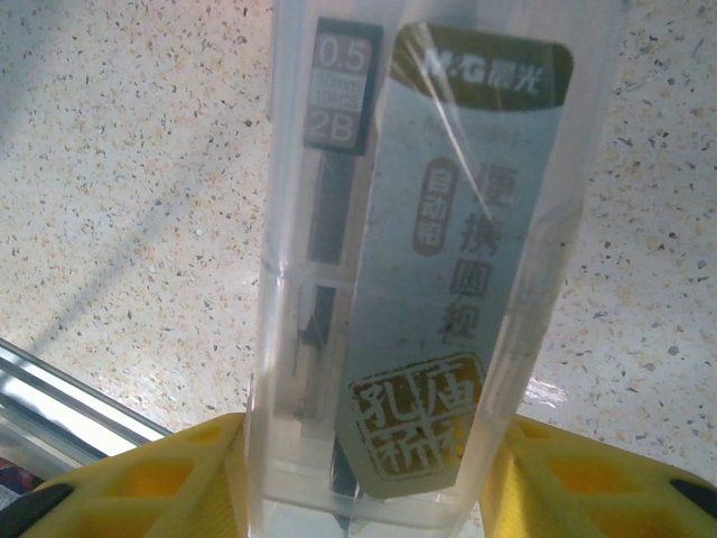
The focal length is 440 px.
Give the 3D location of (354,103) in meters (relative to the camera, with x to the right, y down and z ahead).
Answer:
(-0.001, -0.023, 0.060)

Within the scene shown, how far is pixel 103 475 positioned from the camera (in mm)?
66

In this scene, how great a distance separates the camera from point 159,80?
0.219 m

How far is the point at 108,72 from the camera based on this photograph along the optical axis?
0.229 metres

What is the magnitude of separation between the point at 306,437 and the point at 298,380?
1.1 cm

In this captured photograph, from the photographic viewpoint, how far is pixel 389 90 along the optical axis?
2.29 inches

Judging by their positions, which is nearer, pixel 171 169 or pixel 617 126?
pixel 617 126

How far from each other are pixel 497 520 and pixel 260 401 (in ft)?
0.153

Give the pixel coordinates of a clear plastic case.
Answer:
(426,280)

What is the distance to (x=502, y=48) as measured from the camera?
5.5 centimetres

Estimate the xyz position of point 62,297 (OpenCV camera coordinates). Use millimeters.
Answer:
(-190, 15, 277)

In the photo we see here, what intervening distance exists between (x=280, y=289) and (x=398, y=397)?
0.084 feet

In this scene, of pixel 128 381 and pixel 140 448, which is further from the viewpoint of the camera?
pixel 128 381

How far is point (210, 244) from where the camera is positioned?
0.229 m

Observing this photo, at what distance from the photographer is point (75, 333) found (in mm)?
279

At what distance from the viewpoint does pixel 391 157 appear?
0.060 m

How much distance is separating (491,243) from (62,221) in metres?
0.284

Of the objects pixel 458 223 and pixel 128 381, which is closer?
pixel 458 223
